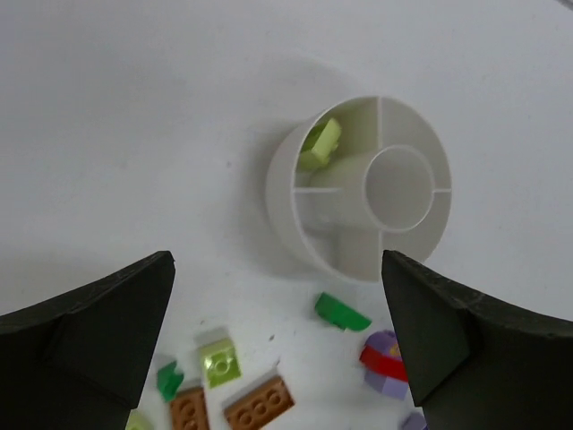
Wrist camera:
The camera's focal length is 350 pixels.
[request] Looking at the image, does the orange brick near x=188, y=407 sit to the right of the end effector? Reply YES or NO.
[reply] NO
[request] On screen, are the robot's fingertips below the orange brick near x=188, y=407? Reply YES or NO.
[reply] NO
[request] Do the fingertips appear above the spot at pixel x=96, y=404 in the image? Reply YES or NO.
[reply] YES
